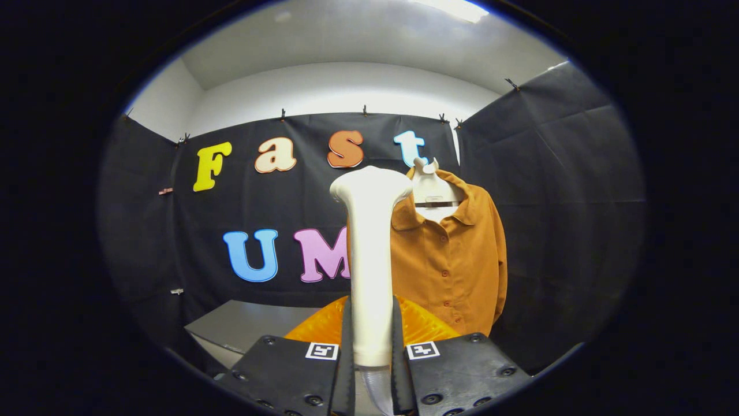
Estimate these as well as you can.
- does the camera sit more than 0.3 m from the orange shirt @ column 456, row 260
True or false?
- True
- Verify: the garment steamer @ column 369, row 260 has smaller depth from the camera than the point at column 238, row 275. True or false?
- True
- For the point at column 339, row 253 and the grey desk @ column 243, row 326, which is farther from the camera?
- That's the point at column 339, row 253.
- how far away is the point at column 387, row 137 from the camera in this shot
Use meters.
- The point at column 387, row 137 sits about 1.022 m away.
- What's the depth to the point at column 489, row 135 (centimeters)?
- 86.3 cm or so.
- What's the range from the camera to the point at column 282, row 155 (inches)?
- Somewhere near 34.4 in.
